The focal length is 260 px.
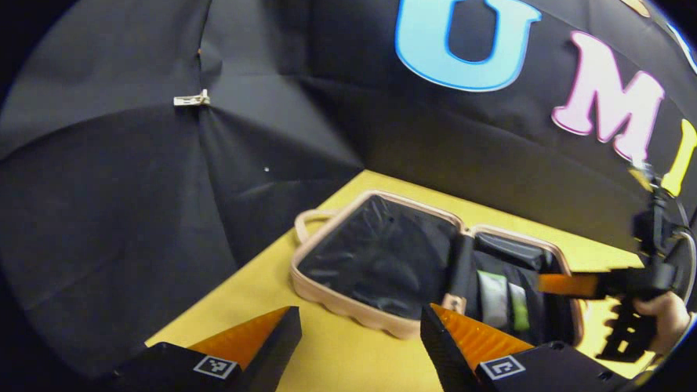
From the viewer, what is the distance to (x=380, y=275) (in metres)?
0.363

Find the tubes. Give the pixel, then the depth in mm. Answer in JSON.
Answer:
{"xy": [493, 296], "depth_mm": 338}

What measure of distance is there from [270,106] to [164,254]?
529mm

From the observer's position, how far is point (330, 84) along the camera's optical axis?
59.1 centimetres

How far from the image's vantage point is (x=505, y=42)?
1.160 ft

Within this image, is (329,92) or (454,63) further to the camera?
(329,92)

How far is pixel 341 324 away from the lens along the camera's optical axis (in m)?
0.300

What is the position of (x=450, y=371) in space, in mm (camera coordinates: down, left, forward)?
(88, -43, 78)

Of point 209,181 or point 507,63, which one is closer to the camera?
point 507,63

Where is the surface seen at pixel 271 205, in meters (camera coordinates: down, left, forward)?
(0.033, 0.231, 0.729)

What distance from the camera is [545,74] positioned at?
35.7 centimetres

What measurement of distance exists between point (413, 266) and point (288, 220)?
0.482 metres

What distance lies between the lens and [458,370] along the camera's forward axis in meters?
0.071

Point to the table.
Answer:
(348,387)

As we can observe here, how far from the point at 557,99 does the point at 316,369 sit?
0.715 metres

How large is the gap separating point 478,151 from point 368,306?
1.613ft

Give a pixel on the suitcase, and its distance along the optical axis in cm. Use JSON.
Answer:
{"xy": [379, 262], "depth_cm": 38.9}

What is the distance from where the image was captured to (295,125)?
660mm

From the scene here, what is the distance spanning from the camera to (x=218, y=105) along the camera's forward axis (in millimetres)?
536

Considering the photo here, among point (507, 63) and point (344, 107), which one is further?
point (344, 107)
